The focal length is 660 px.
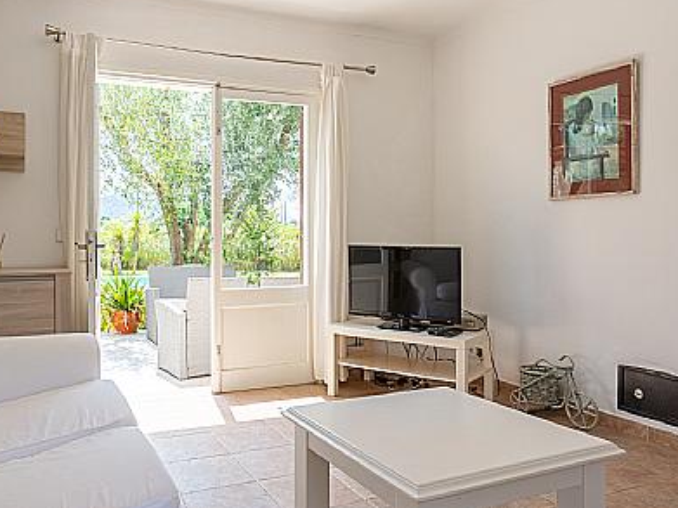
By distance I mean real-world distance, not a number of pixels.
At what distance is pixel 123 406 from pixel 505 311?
300 cm

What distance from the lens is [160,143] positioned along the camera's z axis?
8.53m

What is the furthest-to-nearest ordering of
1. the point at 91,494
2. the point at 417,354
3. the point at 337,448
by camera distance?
the point at 417,354, the point at 337,448, the point at 91,494

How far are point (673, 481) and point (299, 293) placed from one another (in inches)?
102

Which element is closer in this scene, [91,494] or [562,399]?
[91,494]

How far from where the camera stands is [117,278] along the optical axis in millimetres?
7740

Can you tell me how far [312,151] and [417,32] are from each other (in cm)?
125

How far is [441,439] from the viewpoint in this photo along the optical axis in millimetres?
2236

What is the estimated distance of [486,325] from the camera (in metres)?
4.74

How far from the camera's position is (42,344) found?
265cm

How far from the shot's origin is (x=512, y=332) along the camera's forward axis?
4.60 meters

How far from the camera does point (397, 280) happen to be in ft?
14.9

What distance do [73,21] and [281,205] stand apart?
184 cm

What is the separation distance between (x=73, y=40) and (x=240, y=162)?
1.34 metres

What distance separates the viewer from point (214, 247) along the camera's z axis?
15.0 ft

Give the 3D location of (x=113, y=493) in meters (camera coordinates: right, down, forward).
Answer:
(-0.56, 0.59, 1.60)

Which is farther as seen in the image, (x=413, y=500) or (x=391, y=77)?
(x=391, y=77)

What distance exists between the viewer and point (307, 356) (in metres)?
4.90

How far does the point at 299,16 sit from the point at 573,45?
5.94 ft

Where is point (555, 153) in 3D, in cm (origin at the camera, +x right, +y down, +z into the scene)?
(132, -62, 426)

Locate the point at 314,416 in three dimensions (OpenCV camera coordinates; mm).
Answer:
(-95, 595, 2438)

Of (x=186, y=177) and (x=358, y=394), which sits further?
(x=186, y=177)

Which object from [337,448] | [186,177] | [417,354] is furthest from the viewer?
[186,177]
